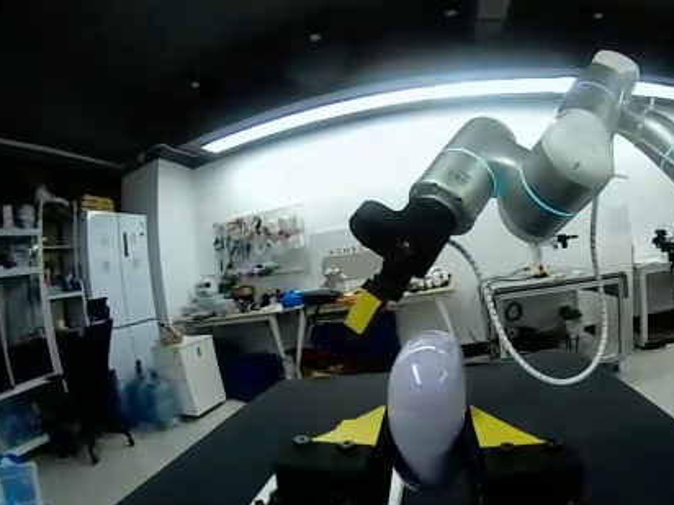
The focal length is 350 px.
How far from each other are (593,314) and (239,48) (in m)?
4.314

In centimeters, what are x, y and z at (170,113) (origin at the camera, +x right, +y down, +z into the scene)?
(-208.8, -163.7, 357.4)

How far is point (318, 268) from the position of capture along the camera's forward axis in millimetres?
3349

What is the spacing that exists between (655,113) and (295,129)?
11.301 ft

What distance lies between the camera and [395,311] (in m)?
3.032

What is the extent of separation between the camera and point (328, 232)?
3346 mm

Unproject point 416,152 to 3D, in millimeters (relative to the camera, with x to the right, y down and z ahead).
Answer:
(718, -961, 3145)

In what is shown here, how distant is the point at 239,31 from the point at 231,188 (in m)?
1.726

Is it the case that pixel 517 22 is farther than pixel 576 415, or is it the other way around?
pixel 517 22

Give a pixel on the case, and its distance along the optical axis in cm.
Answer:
(426, 399), 8.9 cm

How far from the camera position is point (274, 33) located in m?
2.801

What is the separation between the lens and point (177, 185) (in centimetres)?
374.1

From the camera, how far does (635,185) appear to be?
236.8cm

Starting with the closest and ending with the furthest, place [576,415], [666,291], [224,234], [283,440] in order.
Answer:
[576,415] < [283,440] < [666,291] < [224,234]

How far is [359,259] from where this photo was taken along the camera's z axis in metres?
3.210

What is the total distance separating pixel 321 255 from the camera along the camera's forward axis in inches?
131.85

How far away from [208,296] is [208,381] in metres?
1.047

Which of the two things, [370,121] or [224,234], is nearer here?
[370,121]
